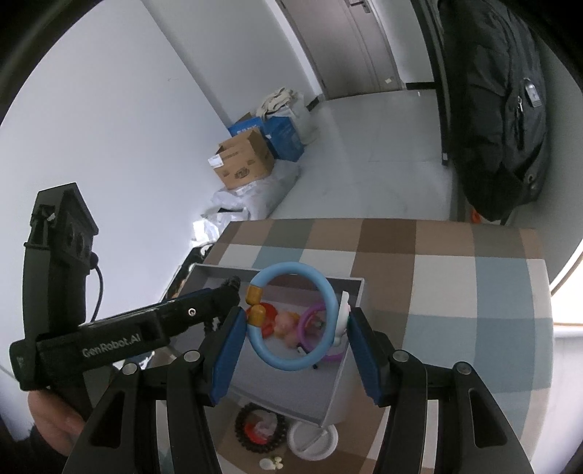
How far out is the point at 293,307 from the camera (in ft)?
0.702

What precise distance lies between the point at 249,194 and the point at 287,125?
0.532 meters

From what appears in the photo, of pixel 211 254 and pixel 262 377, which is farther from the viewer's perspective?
pixel 211 254

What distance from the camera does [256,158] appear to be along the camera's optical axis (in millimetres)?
993

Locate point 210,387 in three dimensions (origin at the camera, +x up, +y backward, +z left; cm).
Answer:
(-4.6, -6.2, 2.9)

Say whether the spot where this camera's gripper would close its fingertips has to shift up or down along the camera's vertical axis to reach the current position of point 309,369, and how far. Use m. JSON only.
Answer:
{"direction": "down", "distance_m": 0.063}

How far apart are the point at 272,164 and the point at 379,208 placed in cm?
59.3

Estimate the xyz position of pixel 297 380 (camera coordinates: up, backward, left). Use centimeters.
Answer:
(-10.9, -17.3, 0.0)

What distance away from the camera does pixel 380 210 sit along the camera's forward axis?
0.825m

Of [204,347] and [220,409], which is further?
[220,409]

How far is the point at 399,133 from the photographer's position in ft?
3.668

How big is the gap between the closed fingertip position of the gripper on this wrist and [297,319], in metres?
0.072

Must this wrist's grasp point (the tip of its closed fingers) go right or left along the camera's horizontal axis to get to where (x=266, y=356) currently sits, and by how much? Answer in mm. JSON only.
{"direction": "left", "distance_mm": 18}

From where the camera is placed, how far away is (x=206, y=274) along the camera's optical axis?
0.784 ft

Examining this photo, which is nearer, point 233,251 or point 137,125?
point 233,251

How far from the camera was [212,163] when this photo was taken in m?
1.018

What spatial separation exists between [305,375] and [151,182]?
41.10 inches

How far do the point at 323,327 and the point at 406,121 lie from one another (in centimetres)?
155.5

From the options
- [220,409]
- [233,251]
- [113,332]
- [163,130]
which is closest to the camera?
[113,332]

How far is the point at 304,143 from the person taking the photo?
1.387m

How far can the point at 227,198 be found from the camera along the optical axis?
1101 mm

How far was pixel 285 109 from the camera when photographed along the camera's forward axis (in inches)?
45.93

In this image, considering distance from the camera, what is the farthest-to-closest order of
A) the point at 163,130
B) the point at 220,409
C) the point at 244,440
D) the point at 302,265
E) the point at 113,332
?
the point at 163,130 → the point at 220,409 → the point at 244,440 → the point at 302,265 → the point at 113,332

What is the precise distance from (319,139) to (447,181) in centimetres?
95.1

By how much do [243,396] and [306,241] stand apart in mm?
191

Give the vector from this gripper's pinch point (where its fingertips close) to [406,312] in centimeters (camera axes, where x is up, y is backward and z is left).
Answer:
(-1.4, -4.3, -9.2)

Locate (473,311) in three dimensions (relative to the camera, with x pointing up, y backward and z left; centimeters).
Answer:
(-4.9, -14.2, -14.8)
